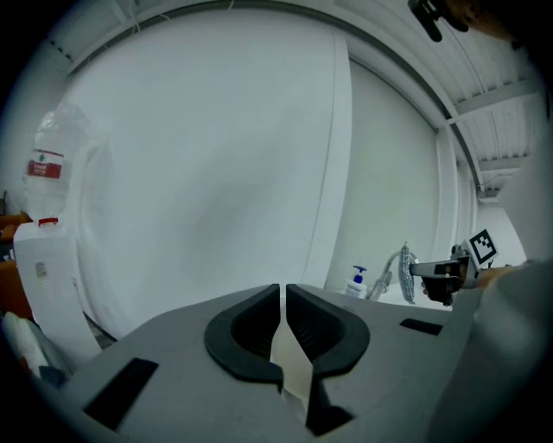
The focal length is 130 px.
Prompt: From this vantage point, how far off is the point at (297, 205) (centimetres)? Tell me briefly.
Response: The distance between the lens and the point at (297, 205) is 42.2 cm.

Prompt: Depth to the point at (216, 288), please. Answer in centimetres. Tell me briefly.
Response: Looking through the camera, the point at (216, 288) is about 39.1 cm away.

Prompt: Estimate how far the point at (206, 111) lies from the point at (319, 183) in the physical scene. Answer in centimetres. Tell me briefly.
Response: The distance separating the point at (319, 183) and the point at (206, 111) is roughly 48.5 cm.

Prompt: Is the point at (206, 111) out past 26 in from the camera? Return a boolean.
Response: false

